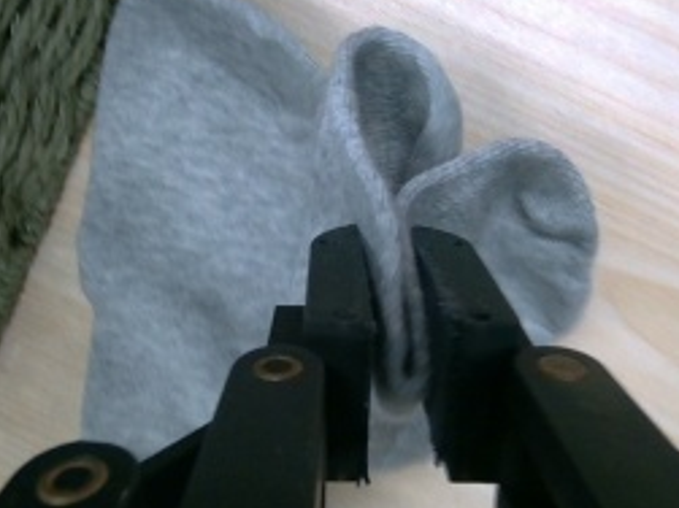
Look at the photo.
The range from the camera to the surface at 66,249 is 15.8cm.
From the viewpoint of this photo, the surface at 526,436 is 6.8cm away.
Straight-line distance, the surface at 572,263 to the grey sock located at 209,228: 8.2cm.
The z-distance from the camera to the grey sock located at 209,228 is 13.9cm.
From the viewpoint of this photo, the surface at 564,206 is 11.5cm away.
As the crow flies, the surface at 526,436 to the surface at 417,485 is 10.4cm.
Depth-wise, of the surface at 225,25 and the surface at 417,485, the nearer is the surface at 225,25.
